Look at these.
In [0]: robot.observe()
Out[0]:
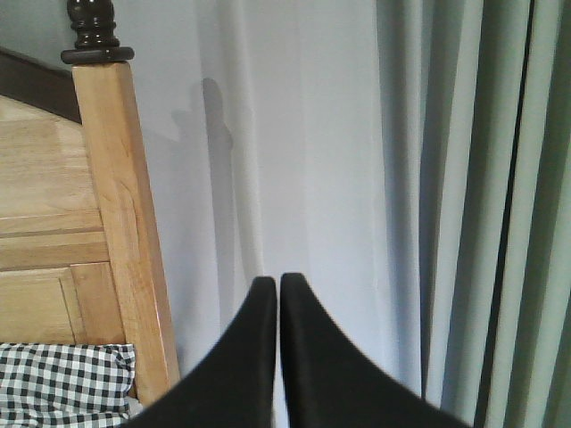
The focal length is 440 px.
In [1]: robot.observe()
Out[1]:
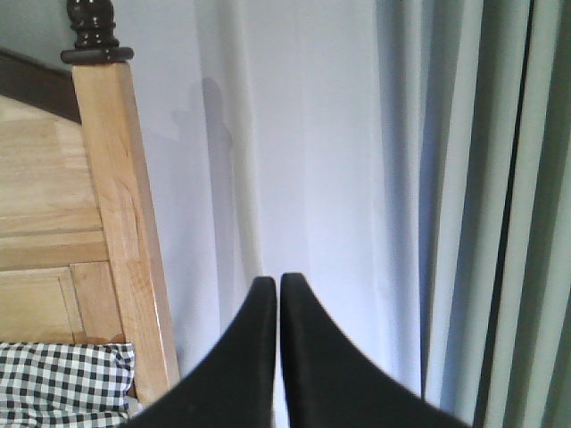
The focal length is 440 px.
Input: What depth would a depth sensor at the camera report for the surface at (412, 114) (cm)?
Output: 79.6 centimeters
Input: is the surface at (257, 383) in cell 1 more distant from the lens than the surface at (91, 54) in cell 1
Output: nope
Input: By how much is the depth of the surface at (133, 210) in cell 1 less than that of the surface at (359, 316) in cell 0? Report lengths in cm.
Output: 15.4 centimeters
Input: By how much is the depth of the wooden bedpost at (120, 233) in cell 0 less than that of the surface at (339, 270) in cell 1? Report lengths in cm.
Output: 13.9 centimeters
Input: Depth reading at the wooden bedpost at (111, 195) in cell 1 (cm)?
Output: 65.0 centimeters
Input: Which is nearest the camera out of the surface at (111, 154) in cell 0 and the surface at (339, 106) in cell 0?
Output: the surface at (111, 154) in cell 0
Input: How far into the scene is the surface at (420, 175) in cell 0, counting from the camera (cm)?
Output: 85.6 centimeters
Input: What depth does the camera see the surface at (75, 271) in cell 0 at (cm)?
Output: 69.7 centimeters
